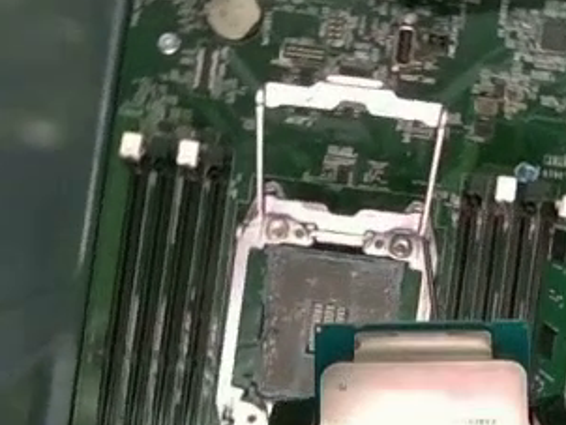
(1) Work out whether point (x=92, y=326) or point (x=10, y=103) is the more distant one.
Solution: It would be point (x=92, y=326).
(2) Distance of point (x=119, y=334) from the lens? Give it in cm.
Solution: The camera is 29.5 cm from point (x=119, y=334).
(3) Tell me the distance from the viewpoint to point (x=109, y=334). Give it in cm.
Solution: Point (x=109, y=334) sits about 29.2 cm away.
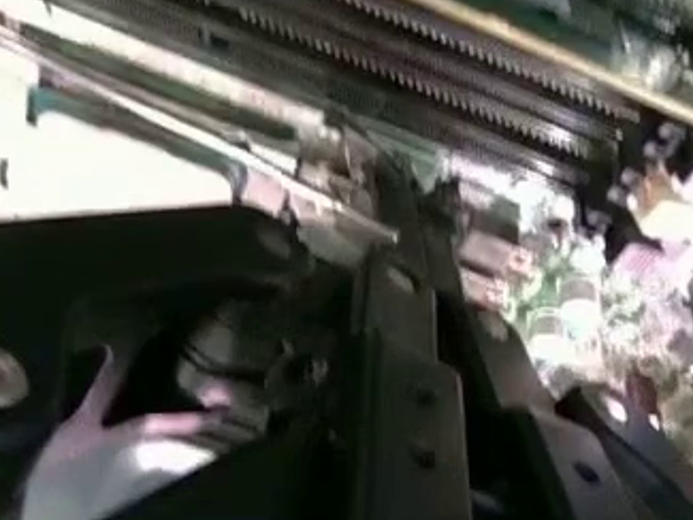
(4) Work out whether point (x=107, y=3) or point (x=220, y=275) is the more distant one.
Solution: It would be point (x=107, y=3).
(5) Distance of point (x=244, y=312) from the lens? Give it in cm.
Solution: The camera is 10.7 cm from point (x=244, y=312).
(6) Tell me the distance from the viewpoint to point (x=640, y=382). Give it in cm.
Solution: Point (x=640, y=382) sits about 18.9 cm away.
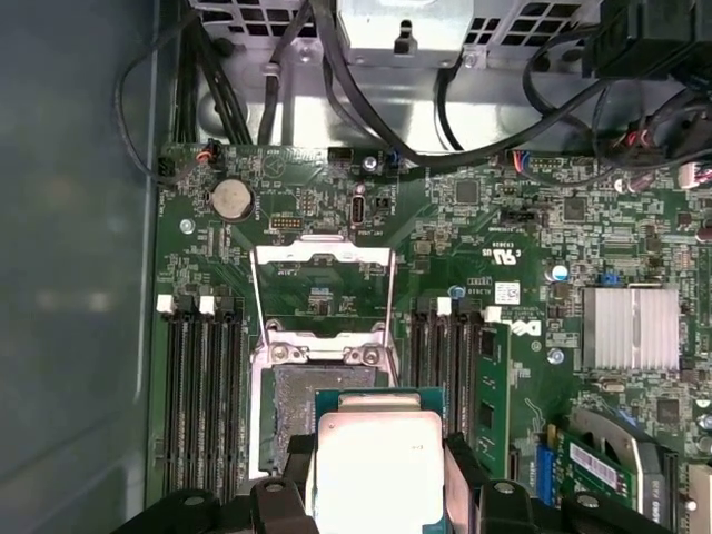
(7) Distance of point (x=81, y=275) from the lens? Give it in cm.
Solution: The camera is 17.1 cm from point (x=81, y=275).
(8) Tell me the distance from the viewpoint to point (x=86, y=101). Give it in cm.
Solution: Point (x=86, y=101) sits about 16.9 cm away.
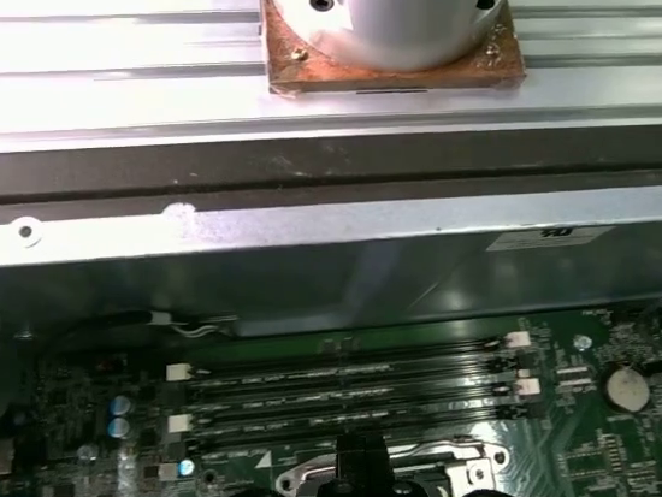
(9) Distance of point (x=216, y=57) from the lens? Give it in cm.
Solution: The camera is 28.7 cm from point (x=216, y=57).
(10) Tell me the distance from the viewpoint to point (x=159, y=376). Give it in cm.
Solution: Point (x=159, y=376) sits about 20.8 cm away.
